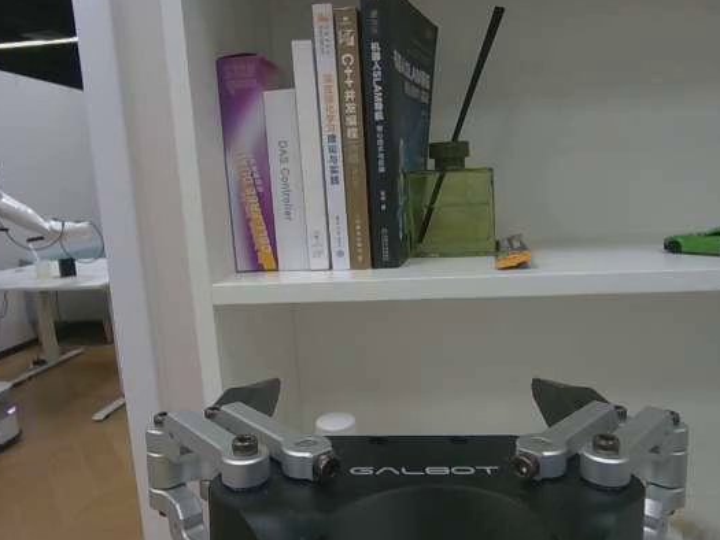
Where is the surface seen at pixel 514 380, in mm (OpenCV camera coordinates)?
(201, 144, 693)

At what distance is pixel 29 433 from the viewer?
270.7 centimetres

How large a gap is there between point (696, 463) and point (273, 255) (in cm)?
59.2

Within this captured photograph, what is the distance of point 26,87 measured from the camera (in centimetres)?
408.7

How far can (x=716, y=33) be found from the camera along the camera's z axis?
587 millimetres

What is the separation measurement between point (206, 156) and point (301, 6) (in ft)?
0.95

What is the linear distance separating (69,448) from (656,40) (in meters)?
2.79

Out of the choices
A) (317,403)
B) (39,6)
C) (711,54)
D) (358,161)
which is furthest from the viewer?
(39,6)

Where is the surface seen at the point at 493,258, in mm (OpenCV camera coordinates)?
(131, -11, 526)

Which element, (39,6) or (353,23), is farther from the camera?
(39,6)

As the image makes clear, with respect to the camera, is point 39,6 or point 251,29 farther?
point 39,6

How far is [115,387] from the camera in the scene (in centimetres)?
318.6

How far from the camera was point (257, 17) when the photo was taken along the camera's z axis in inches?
24.14

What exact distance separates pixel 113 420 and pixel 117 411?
0.07 m

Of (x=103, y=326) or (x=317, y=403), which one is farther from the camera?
(x=103, y=326)

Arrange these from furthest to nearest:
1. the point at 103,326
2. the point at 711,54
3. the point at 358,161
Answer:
the point at 103,326 → the point at 711,54 → the point at 358,161

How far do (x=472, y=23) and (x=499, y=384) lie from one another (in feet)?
1.47

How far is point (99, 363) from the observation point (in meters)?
3.66

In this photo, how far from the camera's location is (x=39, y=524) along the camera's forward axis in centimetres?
197.6

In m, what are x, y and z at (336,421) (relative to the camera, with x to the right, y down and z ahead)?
(-0.022, 0.145, 0.515)

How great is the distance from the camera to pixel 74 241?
2.96 meters

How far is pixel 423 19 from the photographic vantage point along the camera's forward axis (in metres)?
0.57

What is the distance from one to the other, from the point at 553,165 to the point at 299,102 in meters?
0.33
